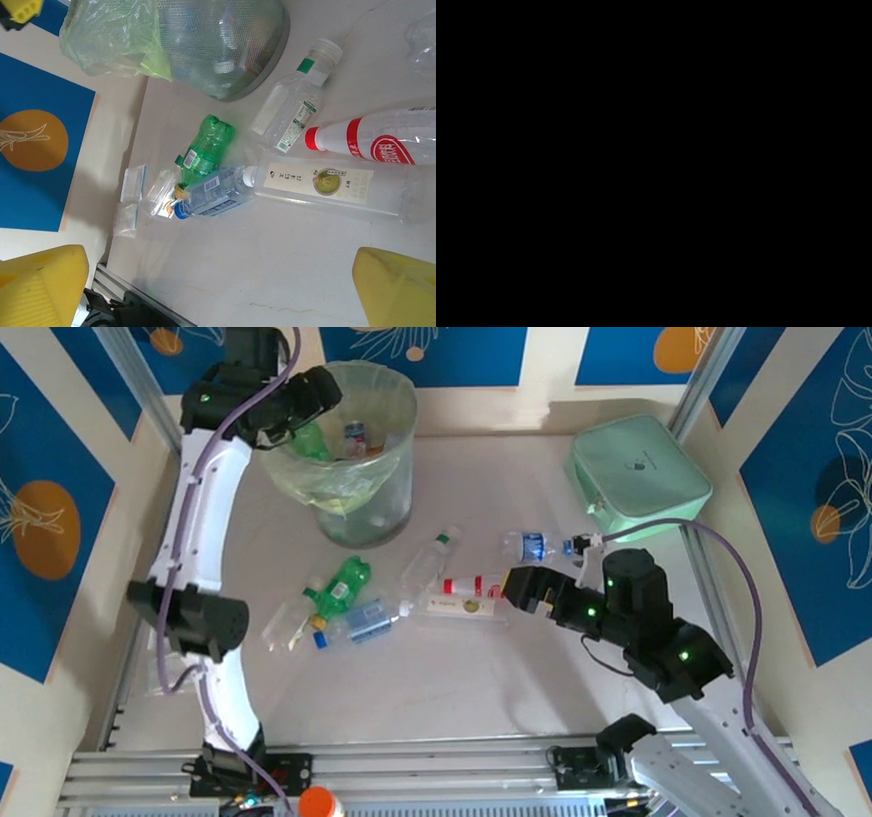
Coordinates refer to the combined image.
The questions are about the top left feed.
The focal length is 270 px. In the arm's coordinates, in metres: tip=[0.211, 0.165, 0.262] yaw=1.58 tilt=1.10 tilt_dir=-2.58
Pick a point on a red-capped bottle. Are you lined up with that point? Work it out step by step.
Red-capped bottle: pixel (381, 140)
Spot straight below the gripper: (407, 268)
Error right in the picture ≈ 0.016 m (as if seen from straight overhead; perspective puts the point's pixel left of the landing spot)
Error up in the picture ≈ 0.114 m
Picture right, in the arm's axes = (cos(yaw), sin(yaw)) = (cos(1.58), sin(1.58)) = (-0.009, 1.000)
Picture up, in the arm's axes = (-sin(yaw), cos(yaw)) = (-1.000, -0.009)
Move = error right · picture right + error up · picture up = 0.016 · (-0.009, 1.000) + 0.114 · (-1.000, -0.009) = (-0.114, 0.015) m
Goal = tip + move = (0.211, 0.165) + (-0.114, 0.015) = (0.097, 0.180) m
Length of the move = √((-0.114)² + 0.015²) = 0.115 m
Lined up (within 0.02 m)? 0.115 ≥ 0.02, so no
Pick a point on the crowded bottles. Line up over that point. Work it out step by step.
Crowded bottles: pixel (212, 191)
Spot straight below the gripper: (407, 268)
Error right in the picture ≈ -0.217 m
Error up in the picture ≈ 0.110 m
Picture right, in the arm's axes = (cos(yaw), sin(yaw)) = (cos(1.58), sin(1.58)) = (-0.009, 1.000)
Picture up, in the arm's axes = (-sin(yaw), cos(yaw)) = (-1.000, -0.009)
Move = error right · picture right + error up · picture up = -0.217 · (-0.009, 1.000) + 0.110 · (-1.000, -0.009) = (-0.108, -0.218) m
Goal = tip + move = (0.211, 0.165) + (-0.108, -0.218) = (0.103, -0.053) m
Length of the move = √((-0.108)² + (-0.218)²) = 0.243 m
Lined up before moving (within 0.02 m)? 0.243 ≥ 0.02, so no
